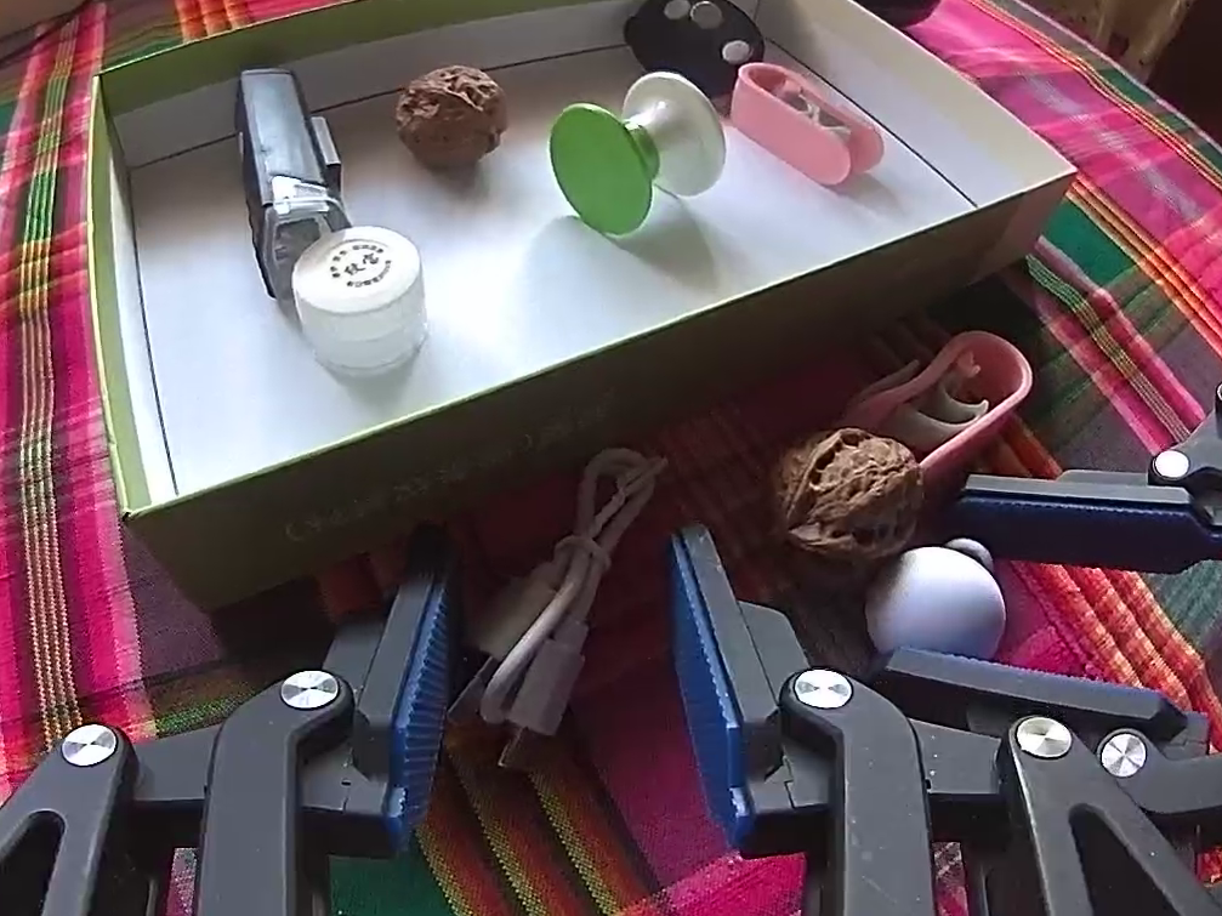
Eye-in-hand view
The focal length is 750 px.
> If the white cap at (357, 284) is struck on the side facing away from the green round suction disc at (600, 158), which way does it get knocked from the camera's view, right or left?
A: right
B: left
A
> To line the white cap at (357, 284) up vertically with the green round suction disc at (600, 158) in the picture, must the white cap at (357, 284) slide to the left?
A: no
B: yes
A
